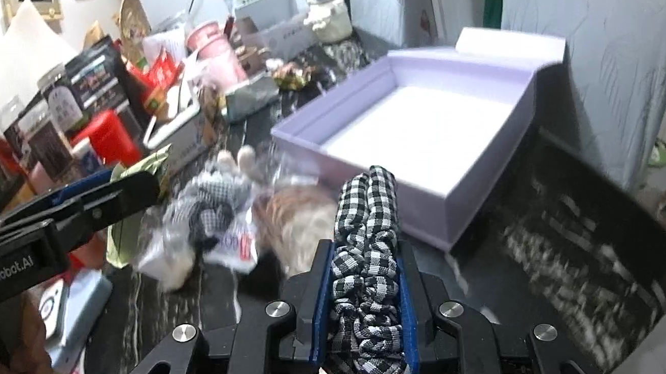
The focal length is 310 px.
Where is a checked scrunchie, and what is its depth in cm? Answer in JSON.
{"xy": [365, 267], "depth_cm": 10.0}
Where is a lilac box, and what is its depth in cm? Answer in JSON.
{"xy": [487, 170], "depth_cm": 24.9}
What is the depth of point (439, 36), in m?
2.077
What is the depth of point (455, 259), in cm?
22.9
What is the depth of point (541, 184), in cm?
26.1
